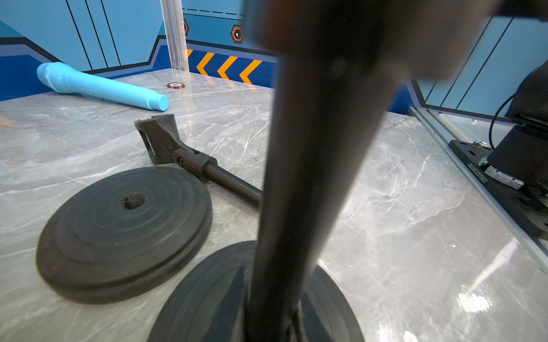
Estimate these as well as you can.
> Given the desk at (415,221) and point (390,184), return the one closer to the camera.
The desk at (415,221).
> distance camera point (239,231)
16.2 cm.
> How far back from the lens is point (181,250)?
12.9 cm.
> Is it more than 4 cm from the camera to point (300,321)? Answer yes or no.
Yes.
